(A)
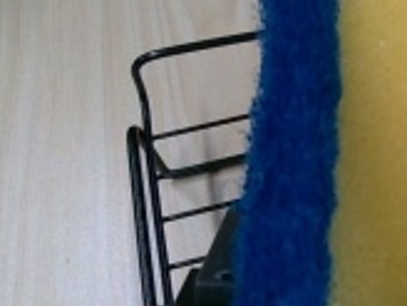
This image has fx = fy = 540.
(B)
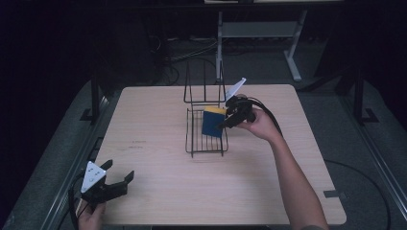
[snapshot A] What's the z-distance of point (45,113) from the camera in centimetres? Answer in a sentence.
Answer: Point (45,113) sits about 28.3 centimetres away.
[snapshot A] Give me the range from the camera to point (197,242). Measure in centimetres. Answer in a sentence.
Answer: I'd estimate 22.9 centimetres.
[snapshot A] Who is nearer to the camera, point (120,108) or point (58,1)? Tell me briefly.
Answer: Closer: point (120,108)
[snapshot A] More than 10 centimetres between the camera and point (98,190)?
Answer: yep
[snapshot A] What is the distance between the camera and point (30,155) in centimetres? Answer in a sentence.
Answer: Its depth is about 27.3 centimetres.
